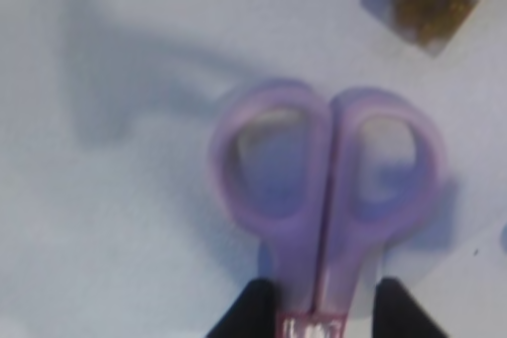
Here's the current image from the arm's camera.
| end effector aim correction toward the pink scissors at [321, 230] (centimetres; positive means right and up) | -0.2, +2.4 |
